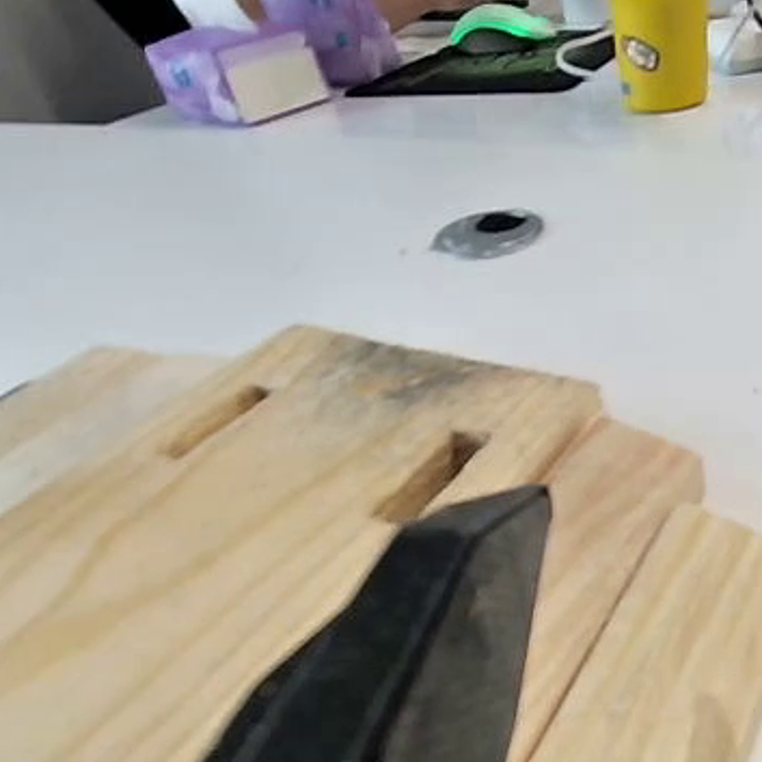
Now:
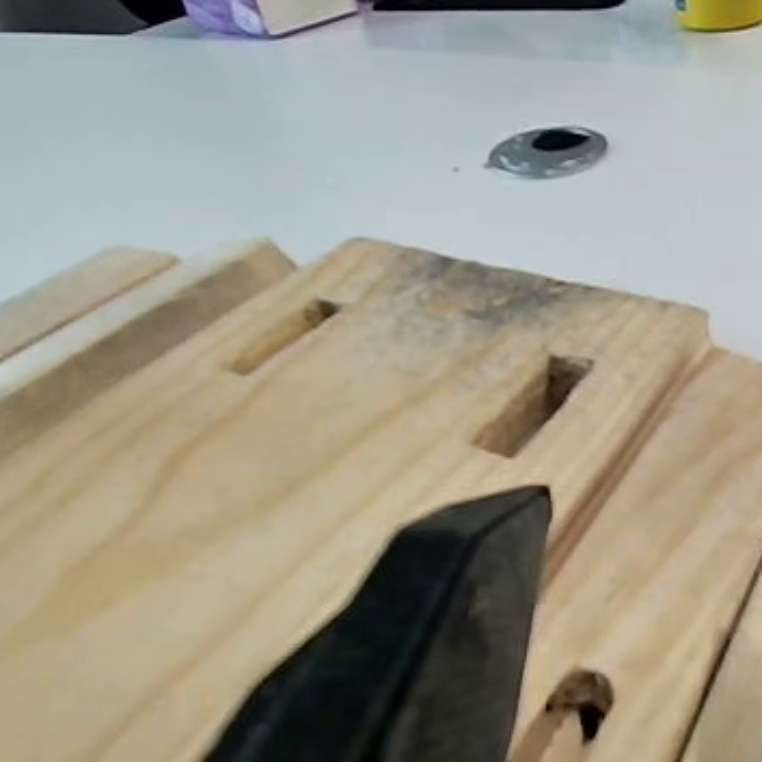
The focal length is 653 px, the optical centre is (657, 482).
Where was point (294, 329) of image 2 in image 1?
[227, 414]
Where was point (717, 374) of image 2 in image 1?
[601, 442]
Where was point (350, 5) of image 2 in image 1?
[323, 92]
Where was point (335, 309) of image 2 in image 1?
[266, 394]
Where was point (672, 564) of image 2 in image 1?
[536, 620]
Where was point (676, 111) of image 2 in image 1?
[612, 191]
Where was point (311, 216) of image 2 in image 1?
[267, 300]
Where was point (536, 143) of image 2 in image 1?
[479, 225]
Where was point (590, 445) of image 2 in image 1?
hidden
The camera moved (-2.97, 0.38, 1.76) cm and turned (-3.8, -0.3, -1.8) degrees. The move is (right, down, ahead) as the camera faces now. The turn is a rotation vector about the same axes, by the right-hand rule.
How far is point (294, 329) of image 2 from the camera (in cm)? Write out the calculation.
Match in image 1: (227, 414)
Lens distortion: small
Corrected for the turn = (227, 414) rotated by (3.8, 0.3, 1.8) degrees = (231, 357)
Disparity in x = 231 - 294 = -63 px
Pixels from centre = 231 - 657 = -426 px
Depth = (focal length × move right - pixels from centre × move ahead) / disparity = (653 × (-2.97) - (-426) × 1.76) / (-63) = (-1939.41 - (-749.76)) / (-63) = -1189.65 / (-63) = 18.9 cm
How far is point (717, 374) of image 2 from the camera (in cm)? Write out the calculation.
Match in image 1: (601, 442)
Lens distortion: small
Corrected for the turn = (601, 442) rotated by (3.8, 0.3, 1.8) degrees = (606, 397)
Disparity in x = 606 - 717 = -111 px
Pixels from centre = 606 - 657 = -51 px
Depth = (focal length × move right - pixels from centre × move ahead) / disparity = (653 × (-2.97) - (-51) × 1.76) / (-111) = (-1939.41 - (-89.76)) / (-111) = -1849.65 / (-111) = 16.7 cm
